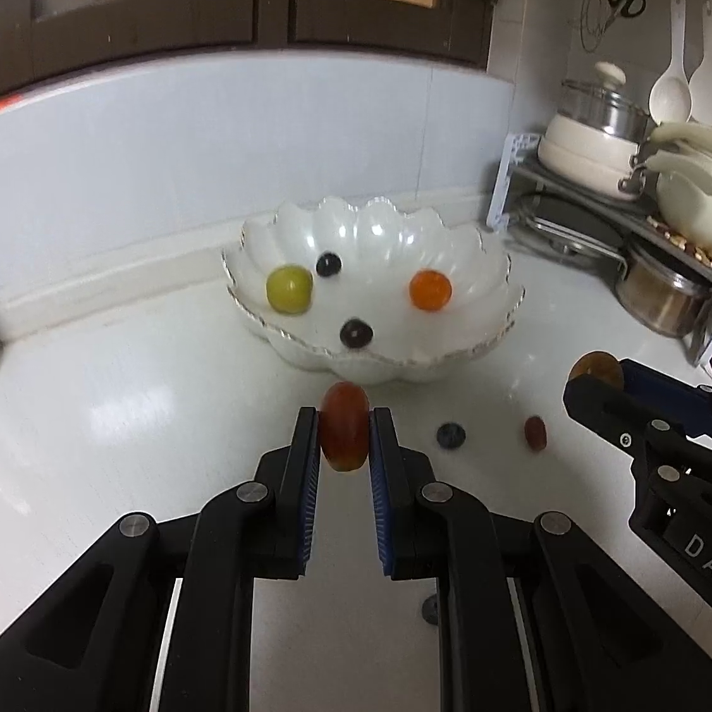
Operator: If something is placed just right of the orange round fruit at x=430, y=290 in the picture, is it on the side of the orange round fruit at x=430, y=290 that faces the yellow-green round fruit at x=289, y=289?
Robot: no
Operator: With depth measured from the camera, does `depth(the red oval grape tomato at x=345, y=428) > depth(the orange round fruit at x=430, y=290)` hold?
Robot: no
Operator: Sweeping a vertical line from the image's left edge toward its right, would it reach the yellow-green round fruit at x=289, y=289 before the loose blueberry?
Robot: yes
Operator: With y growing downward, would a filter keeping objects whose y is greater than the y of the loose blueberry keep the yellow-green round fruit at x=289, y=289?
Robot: no
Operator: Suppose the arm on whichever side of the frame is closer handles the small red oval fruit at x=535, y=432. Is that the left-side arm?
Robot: no
